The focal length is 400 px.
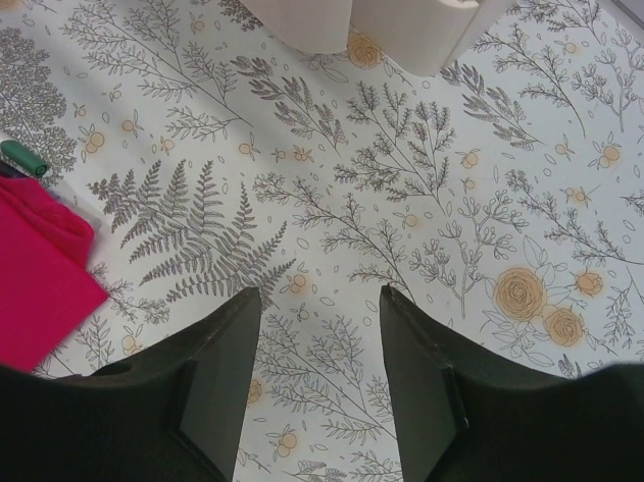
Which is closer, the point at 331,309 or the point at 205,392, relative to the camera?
the point at 205,392

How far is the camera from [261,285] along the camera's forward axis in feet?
0.937

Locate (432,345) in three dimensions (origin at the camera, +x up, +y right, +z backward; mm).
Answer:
(-24, 25, -89)

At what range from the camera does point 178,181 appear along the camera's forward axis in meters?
0.293

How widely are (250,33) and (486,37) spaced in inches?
7.51

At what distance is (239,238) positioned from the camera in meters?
0.290

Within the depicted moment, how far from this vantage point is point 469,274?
29.5 cm

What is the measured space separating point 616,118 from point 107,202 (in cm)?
40.2

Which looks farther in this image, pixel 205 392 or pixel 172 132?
pixel 172 132

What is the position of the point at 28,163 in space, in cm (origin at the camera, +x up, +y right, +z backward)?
(5.4, -20.6, -27.9)

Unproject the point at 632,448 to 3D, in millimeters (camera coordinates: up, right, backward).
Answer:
(-17, 26, -32)

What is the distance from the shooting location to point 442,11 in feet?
0.812

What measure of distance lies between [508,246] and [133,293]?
276mm

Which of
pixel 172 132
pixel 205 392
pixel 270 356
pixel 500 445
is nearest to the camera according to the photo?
pixel 500 445

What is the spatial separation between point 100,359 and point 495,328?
0.917ft

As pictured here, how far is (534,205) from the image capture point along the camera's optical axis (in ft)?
1.005

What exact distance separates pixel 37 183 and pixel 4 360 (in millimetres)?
116

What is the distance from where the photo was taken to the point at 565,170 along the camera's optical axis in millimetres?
312

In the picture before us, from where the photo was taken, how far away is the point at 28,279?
26.2cm

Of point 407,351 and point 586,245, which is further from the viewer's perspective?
point 586,245

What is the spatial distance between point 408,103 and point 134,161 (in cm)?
21.2

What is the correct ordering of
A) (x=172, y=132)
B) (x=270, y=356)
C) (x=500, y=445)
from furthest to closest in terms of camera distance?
1. (x=172, y=132)
2. (x=270, y=356)
3. (x=500, y=445)

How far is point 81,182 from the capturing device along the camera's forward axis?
289 mm
